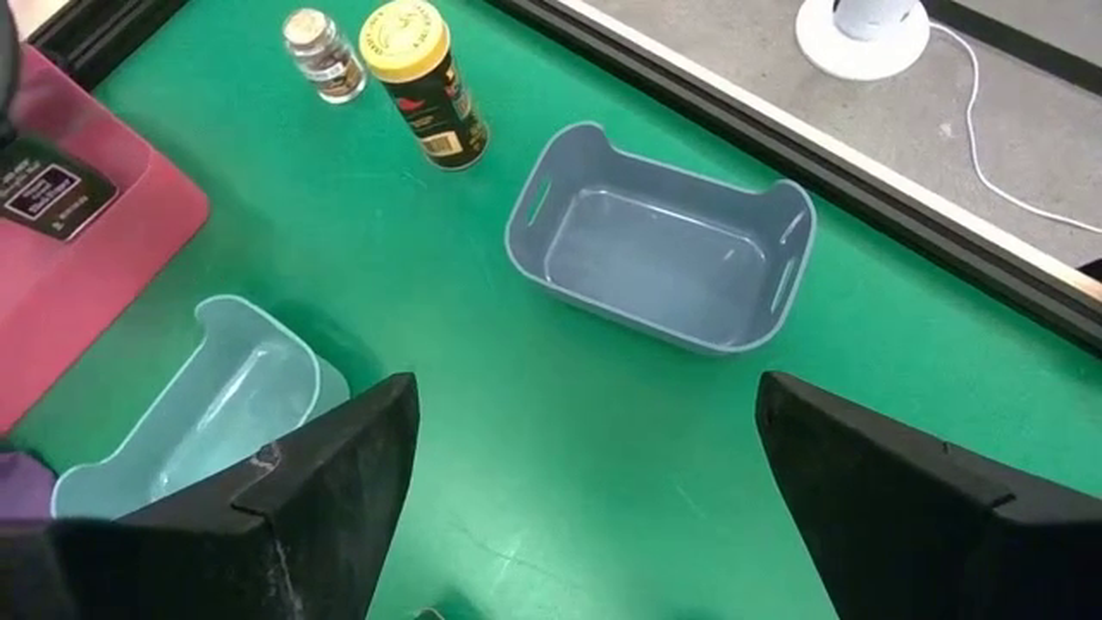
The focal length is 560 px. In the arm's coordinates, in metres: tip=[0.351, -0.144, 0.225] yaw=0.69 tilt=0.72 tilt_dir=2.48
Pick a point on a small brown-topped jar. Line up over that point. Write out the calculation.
Small brown-topped jar: pixel (319, 50)
Where the gripper would land: (641, 471)
Error right in the picture ~ -0.209 m
Error up in the picture ~ 0.281 m
Picture right, in the arm's axes = (cos(yaw), sin(yaw)) = (cos(0.69), sin(0.69)) = (0.771, 0.637)
Picture up, in the arm's axes = (-sin(yaw), cos(yaw)) = (-0.637, 0.771)
Move = error right * picture right + error up * picture up = -0.209 * (0.771, 0.637) + 0.281 * (-0.637, 0.771) = (-0.340, 0.084) m
Goal = tip + move = (0.351, -0.144) + (-0.340, 0.084) = (0.011, -0.060) m
Length of the move = sqrt((-0.340)**2 + 0.084**2) = 0.350 m
Lined up before the move (within 0.02 m)? 0.350 >= 0.02, so no
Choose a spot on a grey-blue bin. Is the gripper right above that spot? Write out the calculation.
Grey-blue bin: pixel (663, 241)
Where the gripper would land: (641, 471)
Error right in the picture ~ 0.021 m
Error up in the picture ~ 0.142 m
Picture right, in the arm's axes = (cos(yaw), sin(yaw)) = (cos(0.69), sin(0.69)) = (0.771, 0.637)
Picture up, in the arm's axes = (-sin(yaw), cos(yaw)) = (-0.637, 0.771)
Move = error right * picture right + error up * picture up = 0.021 * (0.771, 0.637) + 0.142 * (-0.637, 0.771) = (-0.074, 0.123) m
Goal = tip + move = (0.351, -0.144) + (-0.074, 0.123) = (0.277, -0.021) m
Length of the move = sqrt((-0.074)**2 + 0.123**2) = 0.144 m
Lined up (within 0.02 m)? 0.144 >= 0.02, so no
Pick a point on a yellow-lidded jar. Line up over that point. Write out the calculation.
Yellow-lidded jar: pixel (422, 78)
Where the gripper would land: (641, 471)
Error right in the picture ~ -0.109 m
Error up in the picture ~ 0.208 m
Picture right, in the arm's axes = (cos(yaw), sin(yaw)) = (cos(0.69), sin(0.69)) = (0.771, 0.637)
Picture up, in the arm's axes = (-sin(yaw), cos(yaw)) = (-0.637, 0.771)
Move = error right * picture right + error up * picture up = -0.109 * (0.771, 0.637) + 0.208 * (-0.637, 0.771) = (-0.217, 0.091) m
Goal = tip + move = (0.351, -0.144) + (-0.217, 0.091) = (0.134, -0.053) m
Length of the move = sqrt((-0.217)**2 + 0.091**2) = 0.235 m
Lined up before the move (within 0.02 m)? 0.235 >= 0.02, so no
